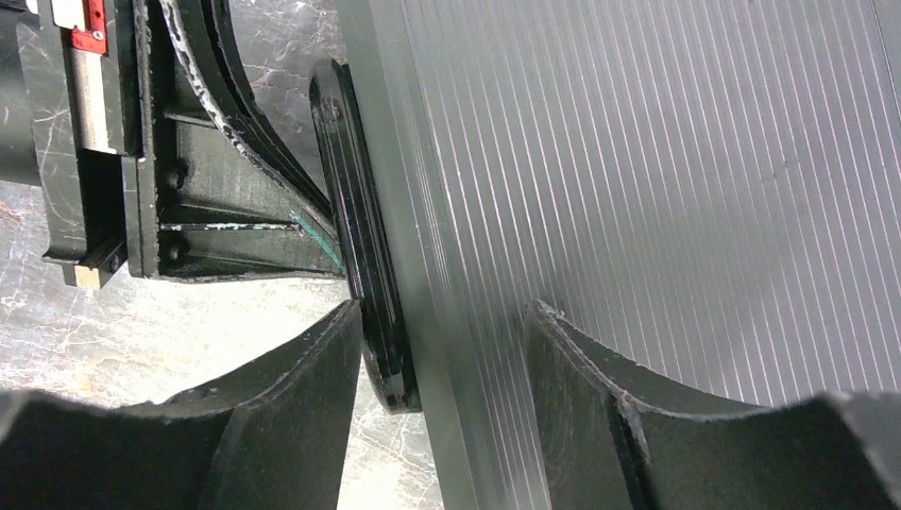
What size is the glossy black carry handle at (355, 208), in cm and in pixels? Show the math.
Real size ≈ 12.6 cm
Edge pixels: (324, 61), (400, 412)
Size in the image = √((400 − 324)² + (412 − 61)²) = 359 px
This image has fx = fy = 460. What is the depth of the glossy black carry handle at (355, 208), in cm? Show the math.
Depth = focal length × real size ÷ size in the image = 460 × 12.6 ÷ 359 = 16.1 cm
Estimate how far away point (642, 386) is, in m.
0.079
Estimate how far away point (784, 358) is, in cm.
15.8
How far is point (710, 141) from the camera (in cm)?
15.9
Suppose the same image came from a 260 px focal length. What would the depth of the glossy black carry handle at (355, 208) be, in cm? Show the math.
Depth = focal length × real size ÷ size in the image = 260 × 12.6 ÷ 359 = 9.1 cm
